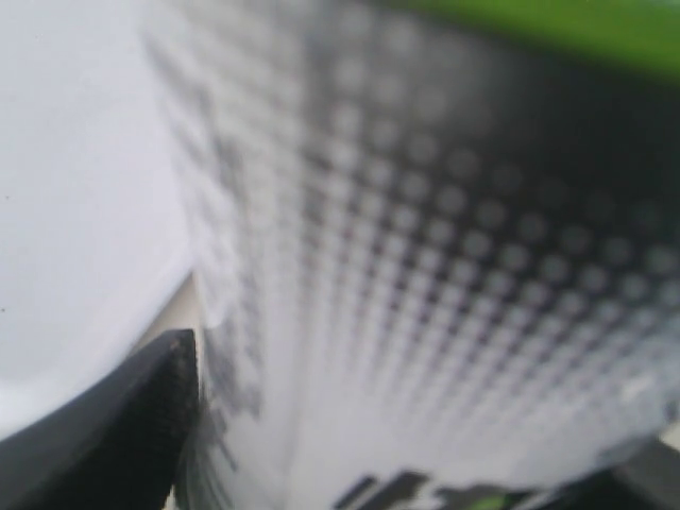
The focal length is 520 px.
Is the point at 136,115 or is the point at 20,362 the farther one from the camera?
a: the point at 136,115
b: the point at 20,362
a
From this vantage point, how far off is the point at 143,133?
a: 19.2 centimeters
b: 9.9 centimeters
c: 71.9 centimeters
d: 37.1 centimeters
a
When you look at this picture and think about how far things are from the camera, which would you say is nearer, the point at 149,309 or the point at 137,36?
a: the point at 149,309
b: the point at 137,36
a
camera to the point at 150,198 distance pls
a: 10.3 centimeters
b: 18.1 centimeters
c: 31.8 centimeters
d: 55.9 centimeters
b
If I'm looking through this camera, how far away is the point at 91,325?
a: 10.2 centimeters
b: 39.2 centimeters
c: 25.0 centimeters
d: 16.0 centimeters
d
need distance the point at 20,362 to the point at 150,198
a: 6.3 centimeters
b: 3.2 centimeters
a
